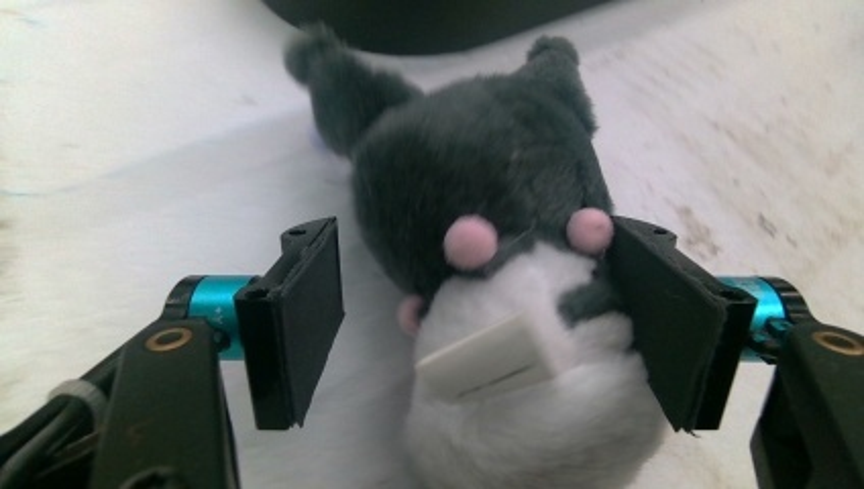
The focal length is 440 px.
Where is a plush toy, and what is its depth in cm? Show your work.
Location: (483, 202)
Opposite edges: (391, 278), (608, 219)
Apparent span = √((608 - 391)² + (278 - 219)²) = 225 px
Actual span ≈ 4.7 cm
Depth = focal length · actual span / apparent span = 440 · 4.7 / 225 = 9.2 cm
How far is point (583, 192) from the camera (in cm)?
9.3
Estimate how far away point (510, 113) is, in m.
0.100
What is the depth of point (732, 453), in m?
0.121
